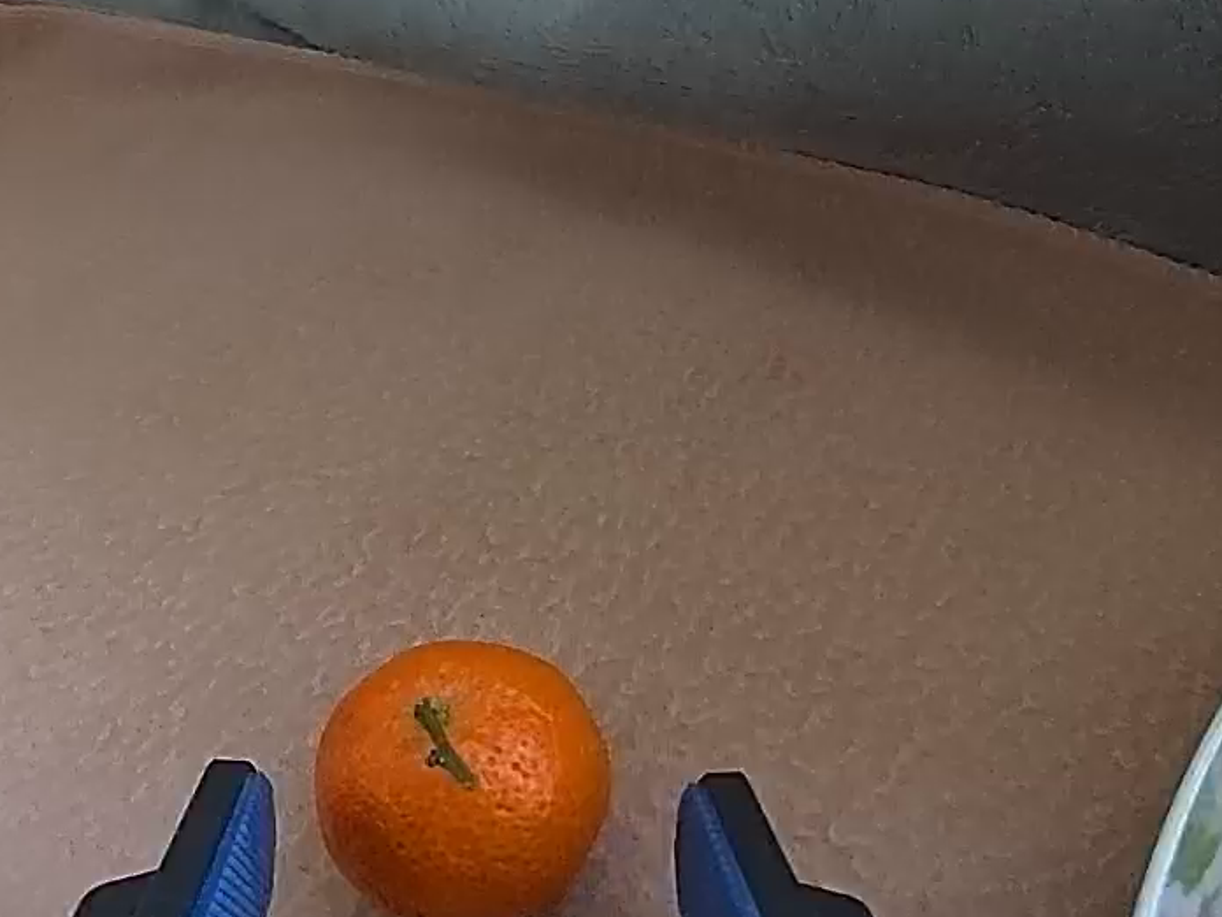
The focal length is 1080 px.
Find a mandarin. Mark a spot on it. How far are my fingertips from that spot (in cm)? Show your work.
Where the fingertips would meet: at (476, 818), depth ≈ 12.9 cm
Mandarin: at (460, 810), depth ≈ 11.9 cm
Ahead = object depth - fingertip depth = 11.9 - 12.9 = -1.0 cm
Right of the fingertips ≈ -0.2 cm
Down from the fingertips ≈ -0.4 cm
Straight-line distance = √(ahead² + right² + down²) = √((-1.0)² + (-0.2)² + (-0.4)²) = 1.1 cm
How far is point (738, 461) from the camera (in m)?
0.17
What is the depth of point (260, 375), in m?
0.20
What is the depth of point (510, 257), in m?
0.20
